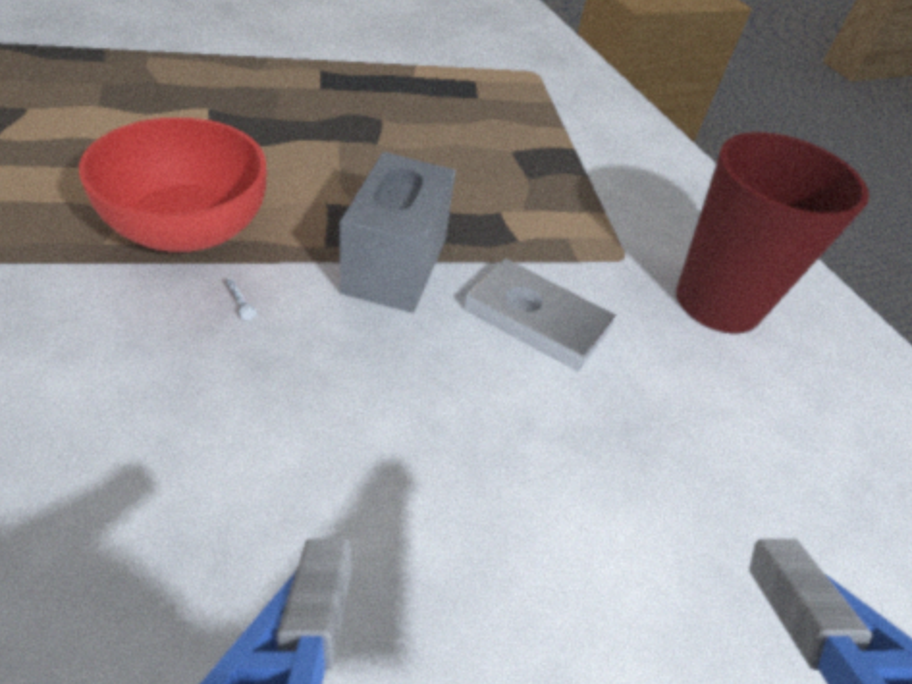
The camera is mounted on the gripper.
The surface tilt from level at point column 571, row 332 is 0°.
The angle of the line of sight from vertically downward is 45°.
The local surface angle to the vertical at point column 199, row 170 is 40°.
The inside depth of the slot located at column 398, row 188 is 0.7 cm.
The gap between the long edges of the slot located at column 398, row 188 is 1.9 cm.
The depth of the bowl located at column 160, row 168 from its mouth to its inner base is 3.0 cm.
